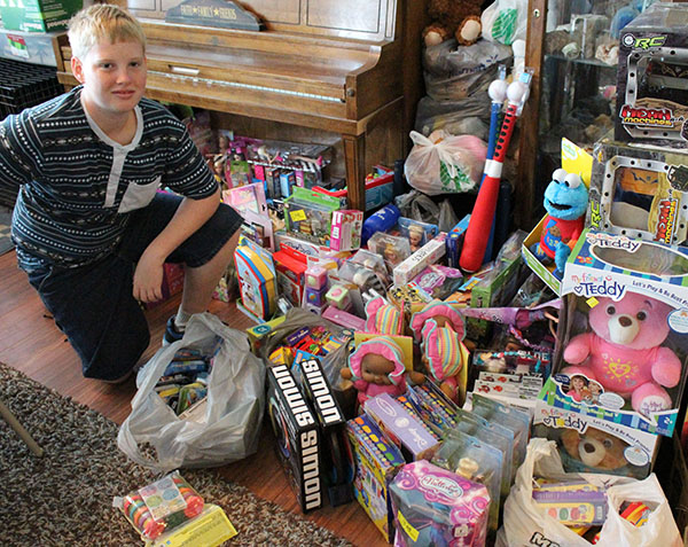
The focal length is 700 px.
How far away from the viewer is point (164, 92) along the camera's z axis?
2648 millimetres

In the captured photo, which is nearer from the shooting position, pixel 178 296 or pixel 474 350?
pixel 474 350

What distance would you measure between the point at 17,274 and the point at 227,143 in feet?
3.33

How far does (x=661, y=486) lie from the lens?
1593 mm

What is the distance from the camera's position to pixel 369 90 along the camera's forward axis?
7.47 ft

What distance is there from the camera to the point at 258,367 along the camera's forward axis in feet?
6.26

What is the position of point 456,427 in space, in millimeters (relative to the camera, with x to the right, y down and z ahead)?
(258, 350, 1593)

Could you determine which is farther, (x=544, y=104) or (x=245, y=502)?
(x=544, y=104)

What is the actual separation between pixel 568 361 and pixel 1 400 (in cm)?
148

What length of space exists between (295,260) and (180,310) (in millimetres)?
469

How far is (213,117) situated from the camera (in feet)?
10.3

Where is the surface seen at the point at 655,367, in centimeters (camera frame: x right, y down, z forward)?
(69, 21, 154)

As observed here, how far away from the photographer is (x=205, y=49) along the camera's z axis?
2656 millimetres

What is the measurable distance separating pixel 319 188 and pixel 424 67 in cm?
57

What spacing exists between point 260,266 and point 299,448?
2.87ft

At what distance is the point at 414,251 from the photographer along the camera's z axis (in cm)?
238

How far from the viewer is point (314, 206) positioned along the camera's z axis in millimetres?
2484

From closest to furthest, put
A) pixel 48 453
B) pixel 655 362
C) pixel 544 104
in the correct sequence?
pixel 655 362 → pixel 48 453 → pixel 544 104

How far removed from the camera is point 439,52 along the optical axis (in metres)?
2.41

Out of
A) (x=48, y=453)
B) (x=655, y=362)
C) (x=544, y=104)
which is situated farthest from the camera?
(x=544, y=104)

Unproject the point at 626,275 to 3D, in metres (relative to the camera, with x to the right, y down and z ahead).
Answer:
(0.60, 0.00, 1.48)

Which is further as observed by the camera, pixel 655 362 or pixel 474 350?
pixel 474 350

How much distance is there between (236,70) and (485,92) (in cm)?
86
